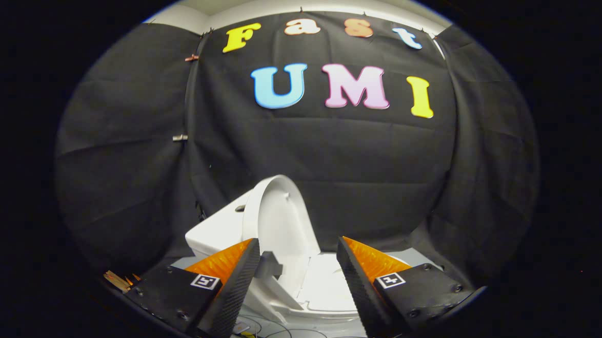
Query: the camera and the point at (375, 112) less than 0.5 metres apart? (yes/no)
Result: No
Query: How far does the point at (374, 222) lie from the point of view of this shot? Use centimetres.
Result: It's roughly 87.6 centimetres from the lens.
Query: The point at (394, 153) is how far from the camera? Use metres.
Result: The point at (394, 153) sits about 0.785 metres away.
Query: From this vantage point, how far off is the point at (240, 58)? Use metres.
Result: Somewhere near 0.878 metres.
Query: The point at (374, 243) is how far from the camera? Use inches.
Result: About 36.1 inches.
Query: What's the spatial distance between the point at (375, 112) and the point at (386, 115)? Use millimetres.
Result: Close to 65 millimetres.
